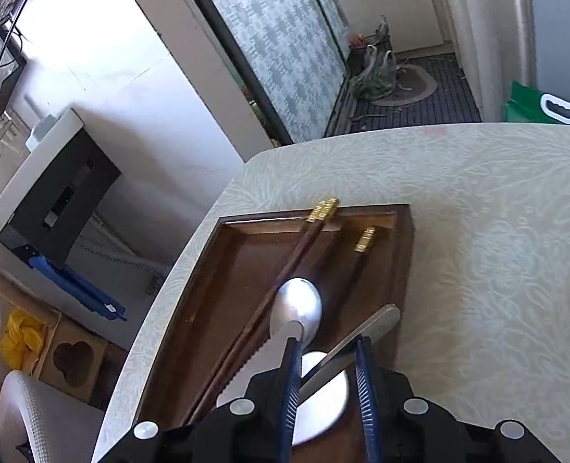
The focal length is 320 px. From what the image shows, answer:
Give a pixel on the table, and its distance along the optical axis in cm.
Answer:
(537, 235), 17.2 cm

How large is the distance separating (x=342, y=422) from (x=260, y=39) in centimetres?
97.8

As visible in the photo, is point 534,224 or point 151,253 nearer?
point 534,224

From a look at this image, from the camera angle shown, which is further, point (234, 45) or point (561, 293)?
point (234, 45)

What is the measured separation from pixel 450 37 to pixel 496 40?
1072 mm

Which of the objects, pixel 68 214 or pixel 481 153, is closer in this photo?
pixel 481 153

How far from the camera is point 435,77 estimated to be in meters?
1.42

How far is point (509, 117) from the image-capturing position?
59.1 cm

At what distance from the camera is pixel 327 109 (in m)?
1.27

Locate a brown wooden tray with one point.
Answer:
(245, 265)

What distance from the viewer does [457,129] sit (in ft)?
0.91

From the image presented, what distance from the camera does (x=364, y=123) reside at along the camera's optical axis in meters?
1.38

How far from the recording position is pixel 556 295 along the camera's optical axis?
142mm

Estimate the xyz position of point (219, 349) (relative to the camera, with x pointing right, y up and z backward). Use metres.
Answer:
(-0.052, -0.088, -0.228)

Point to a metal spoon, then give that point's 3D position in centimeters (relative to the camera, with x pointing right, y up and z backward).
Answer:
(298, 304), at (0.8, -4.5, -19.3)

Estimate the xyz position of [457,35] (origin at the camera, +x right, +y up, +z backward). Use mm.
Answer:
(713, 897, -1069)

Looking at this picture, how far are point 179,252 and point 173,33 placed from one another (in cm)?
78.1

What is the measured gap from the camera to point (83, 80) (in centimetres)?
58.0

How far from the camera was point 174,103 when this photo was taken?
23.50 inches

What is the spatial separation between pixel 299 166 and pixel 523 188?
0.23 metres

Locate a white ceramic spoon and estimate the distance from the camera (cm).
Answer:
(322, 407), 14.9 cm
